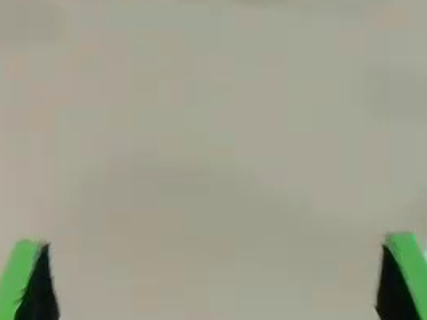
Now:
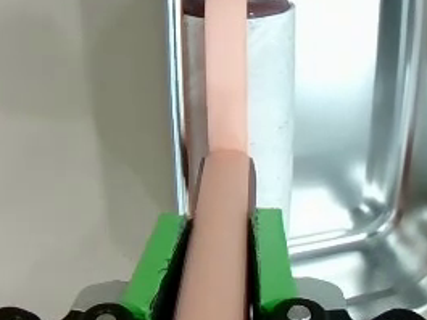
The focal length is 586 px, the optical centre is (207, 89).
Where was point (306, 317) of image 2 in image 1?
on the gripper
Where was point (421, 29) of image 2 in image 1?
out of view
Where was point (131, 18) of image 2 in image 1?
out of view
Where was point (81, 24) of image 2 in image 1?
out of view
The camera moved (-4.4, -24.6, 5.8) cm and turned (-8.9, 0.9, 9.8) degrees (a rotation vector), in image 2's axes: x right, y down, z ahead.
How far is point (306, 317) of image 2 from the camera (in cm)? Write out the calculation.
Same point in image 1: it moves with the camera, so can't triangulate
Depth by eye ≈ 10.2 cm
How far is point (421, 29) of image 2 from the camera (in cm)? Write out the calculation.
Same point in image 1: out of view, so can't triangulate
Depth by eye ≈ 24.9 cm
